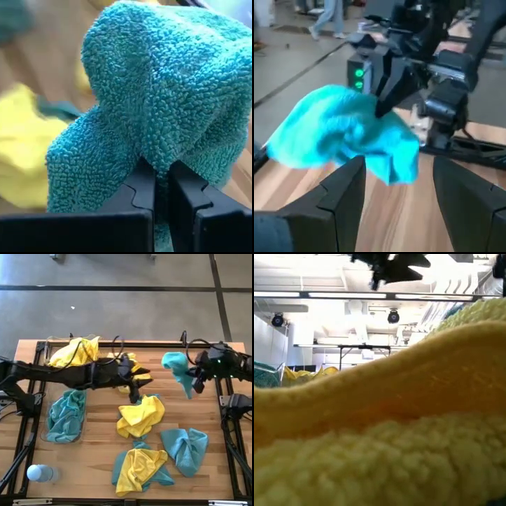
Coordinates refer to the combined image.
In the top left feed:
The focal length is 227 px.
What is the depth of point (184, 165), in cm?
9.3
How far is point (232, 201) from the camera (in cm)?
6.4
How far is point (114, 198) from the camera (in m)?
0.065
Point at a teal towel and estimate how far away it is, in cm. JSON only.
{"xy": [150, 151], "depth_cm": 9.4}
